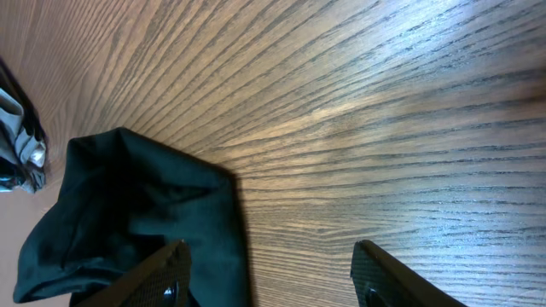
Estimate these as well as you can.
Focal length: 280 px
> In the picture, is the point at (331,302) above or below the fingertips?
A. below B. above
A.
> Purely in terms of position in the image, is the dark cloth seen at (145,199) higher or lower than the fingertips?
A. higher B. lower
A.
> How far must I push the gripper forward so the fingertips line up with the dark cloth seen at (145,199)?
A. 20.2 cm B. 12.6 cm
B.
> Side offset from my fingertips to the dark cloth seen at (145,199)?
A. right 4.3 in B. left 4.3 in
B.
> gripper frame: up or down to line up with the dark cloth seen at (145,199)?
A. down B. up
A.
